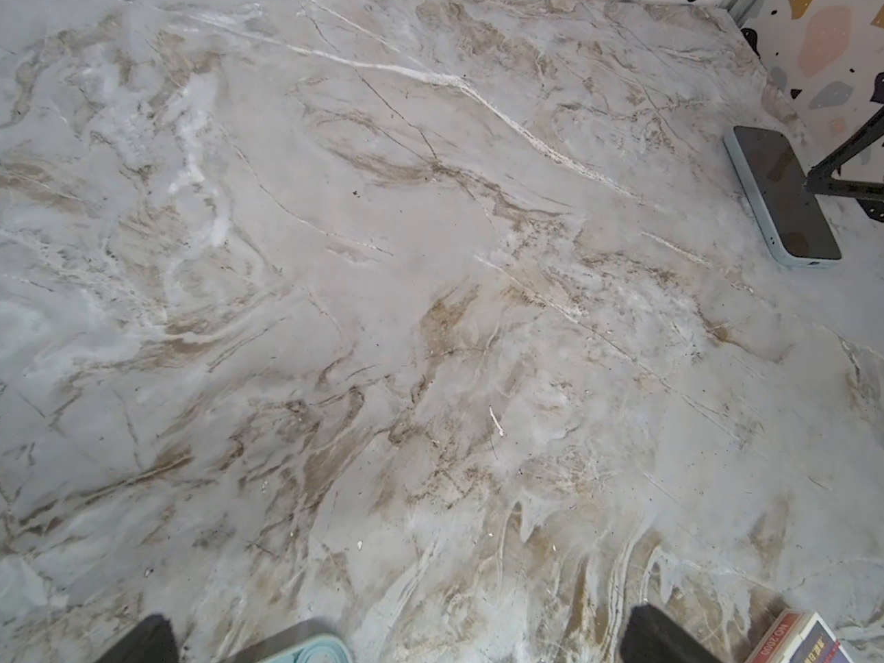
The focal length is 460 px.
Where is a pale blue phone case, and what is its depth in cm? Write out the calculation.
Pixel: (746, 181)
Opposite edges: (747, 126), (812, 267)
Size in pixels = sqrt((812 - 747)**2 + (267 - 126)**2) = 155 px
Real size ~ 15.0 cm
Distance = focal length * real size / size in pixels = 460 * 15.0 / 155 = 44.5 cm
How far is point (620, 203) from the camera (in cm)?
39.5
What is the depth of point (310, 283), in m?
0.299
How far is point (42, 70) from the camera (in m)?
0.310
